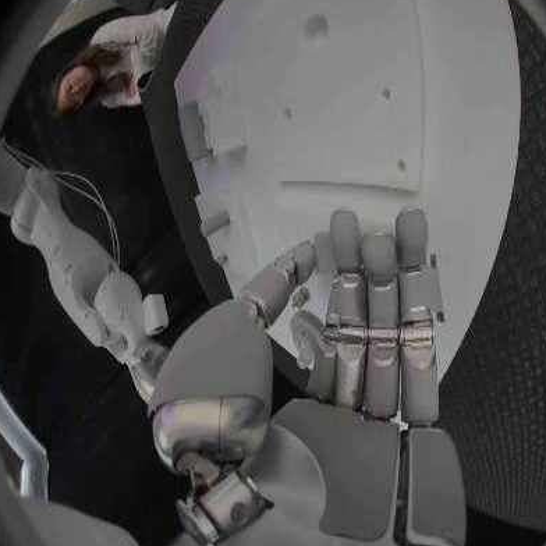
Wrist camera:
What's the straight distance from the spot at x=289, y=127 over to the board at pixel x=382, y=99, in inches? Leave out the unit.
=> 2.7
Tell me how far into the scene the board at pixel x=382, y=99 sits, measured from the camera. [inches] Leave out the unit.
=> 2.8
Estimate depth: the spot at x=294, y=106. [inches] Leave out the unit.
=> 4.4
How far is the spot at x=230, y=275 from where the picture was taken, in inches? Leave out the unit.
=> 14.5
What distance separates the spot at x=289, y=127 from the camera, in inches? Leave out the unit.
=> 4.9
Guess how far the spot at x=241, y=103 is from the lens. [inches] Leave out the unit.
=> 6.0
